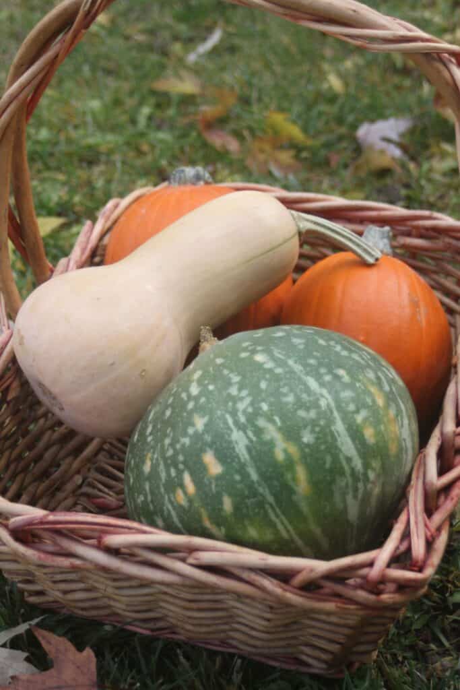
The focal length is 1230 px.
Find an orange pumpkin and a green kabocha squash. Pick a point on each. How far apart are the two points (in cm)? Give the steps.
Orange pumpkin: pixel (170, 211), depth ≈ 90.7 cm
Green kabocha squash: pixel (276, 446), depth ≈ 70.5 cm
Difference across the image ≈ 17.1 cm
Depth difference = 90.7 − 70.5 = 20.2 cm
Straight-line distance = √(difference across the image² + depth difference²) = √(17.1² + 20.2²) = 26.5 cm
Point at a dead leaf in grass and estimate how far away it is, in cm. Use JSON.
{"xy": [215, 115], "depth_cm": 139.4}
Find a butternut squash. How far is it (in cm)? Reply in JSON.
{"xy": [151, 309], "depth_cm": 78.9}
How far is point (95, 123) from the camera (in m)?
1.407
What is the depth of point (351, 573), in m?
0.662
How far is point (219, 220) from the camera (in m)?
0.826
